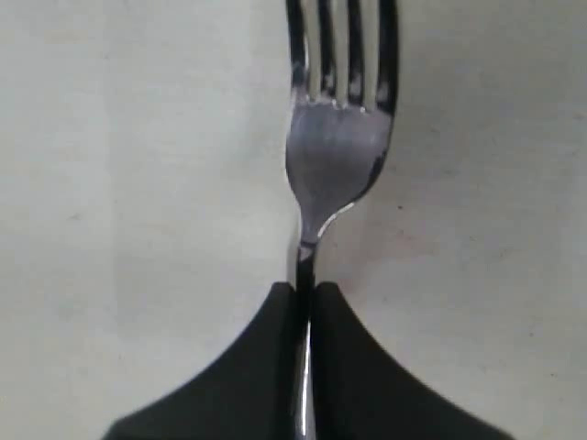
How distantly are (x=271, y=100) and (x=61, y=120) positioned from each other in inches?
2.30

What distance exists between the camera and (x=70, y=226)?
13.7cm

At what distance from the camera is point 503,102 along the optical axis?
107 mm

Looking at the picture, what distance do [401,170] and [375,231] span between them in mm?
19

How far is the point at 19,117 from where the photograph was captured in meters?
0.126

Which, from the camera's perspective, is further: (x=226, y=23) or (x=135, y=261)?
(x=135, y=261)

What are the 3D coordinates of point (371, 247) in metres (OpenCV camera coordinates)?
(0.022, 0.013, 0.125)

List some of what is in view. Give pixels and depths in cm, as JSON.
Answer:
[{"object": "steel fork", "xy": [335, 156], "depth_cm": 10.6}]

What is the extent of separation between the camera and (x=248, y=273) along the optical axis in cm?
13.4

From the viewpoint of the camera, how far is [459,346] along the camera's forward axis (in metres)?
0.133

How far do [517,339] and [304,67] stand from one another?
0.096 meters

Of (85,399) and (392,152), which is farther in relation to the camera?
(85,399)

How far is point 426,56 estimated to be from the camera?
10.5 centimetres

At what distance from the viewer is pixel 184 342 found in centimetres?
14.8

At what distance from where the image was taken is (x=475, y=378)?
0.137 metres

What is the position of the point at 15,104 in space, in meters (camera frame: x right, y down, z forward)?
(-0.076, -0.027, 0.124)

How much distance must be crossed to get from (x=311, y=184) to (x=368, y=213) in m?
0.022

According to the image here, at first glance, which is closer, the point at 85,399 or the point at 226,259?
the point at 226,259
